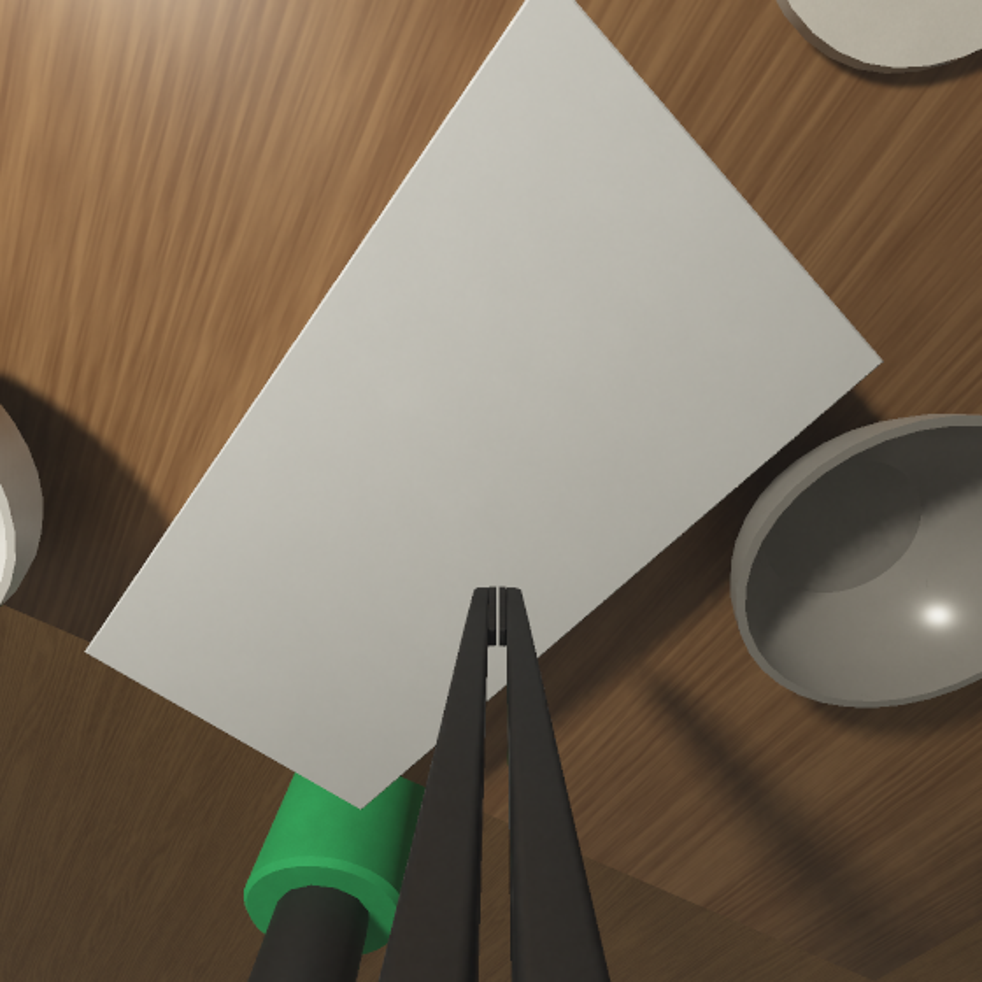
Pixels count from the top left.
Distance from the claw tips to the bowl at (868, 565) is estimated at 6.3in.
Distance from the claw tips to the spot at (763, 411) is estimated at 3.7in.
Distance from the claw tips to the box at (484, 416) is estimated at 2.1in.
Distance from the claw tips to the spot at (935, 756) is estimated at 10.1in.
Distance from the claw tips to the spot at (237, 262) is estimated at 5.4in.
